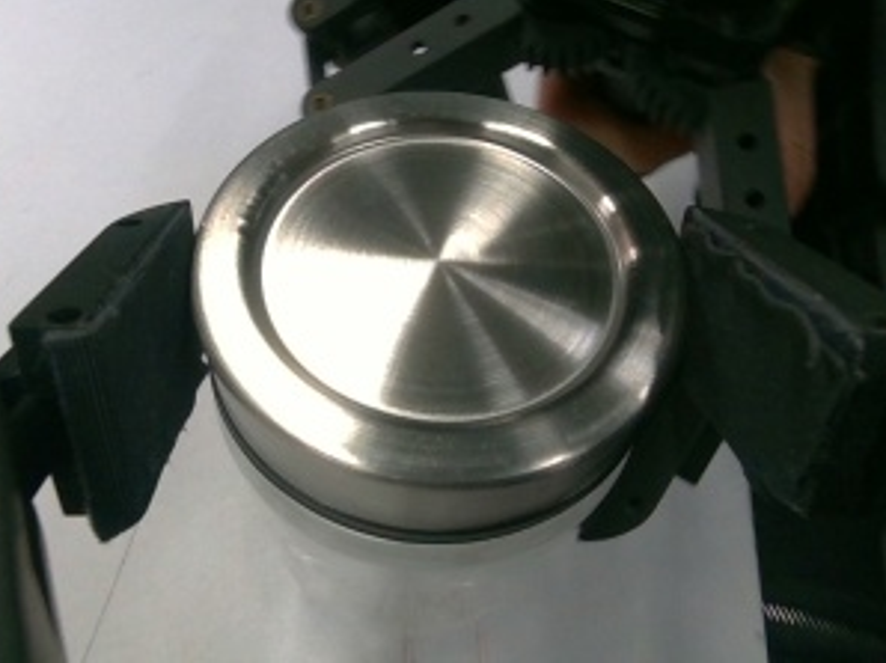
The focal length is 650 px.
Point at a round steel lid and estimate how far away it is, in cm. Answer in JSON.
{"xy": [441, 280], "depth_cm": 9.0}
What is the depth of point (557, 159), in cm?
10.1
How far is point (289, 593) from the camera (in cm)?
19.8
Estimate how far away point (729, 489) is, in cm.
22.3
